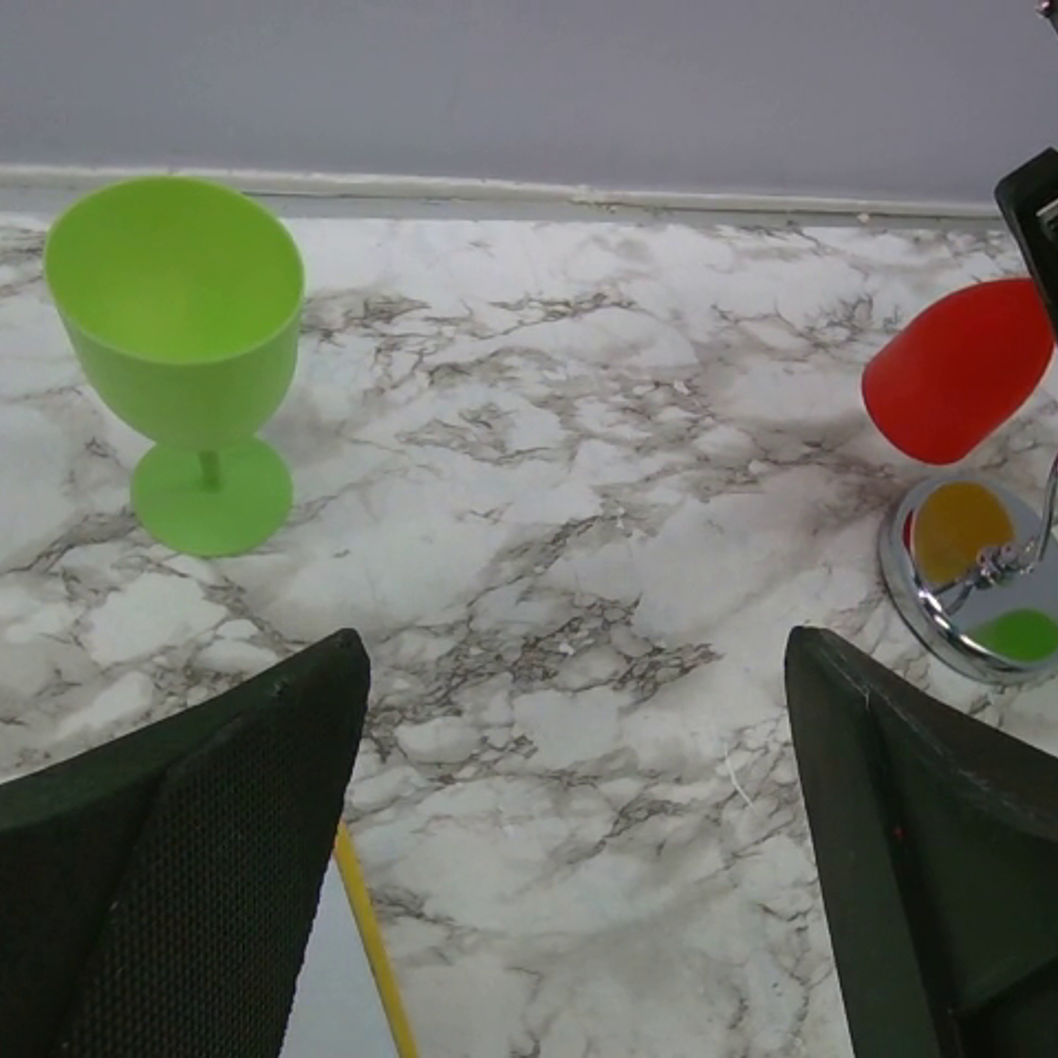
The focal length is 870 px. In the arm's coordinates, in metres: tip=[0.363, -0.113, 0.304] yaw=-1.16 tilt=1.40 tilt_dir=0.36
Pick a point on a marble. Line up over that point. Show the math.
Marble: at (589, 457)
Spot straight below the gripper: (397, 885)
Offset right in the image ~ 0.084 m
Offset up in the image ~ 0.246 m
Image right, in the arm's axes = (cos(yaw), sin(yaw)) = (cos(-1.16), sin(-1.16)) = (0.399, -0.917)
Image up, in the arm's axes = (-sin(yaw), cos(yaw)) = (0.917, 0.399)
Move = offset right * image right + offset up * image up = 0.084 * (0.399, -0.917) + 0.246 * (0.917, 0.399) = (0.259, 0.021) m
Goal = tip + move = (0.363, -0.113) + (0.259, 0.021) = (0.622, -0.092) m
Distance to move = sqrt(0.259**2 + 0.021**2) = 0.260 m
Lined up to begin with (within 0.02 m)? 0.260 >= 0.02, so no
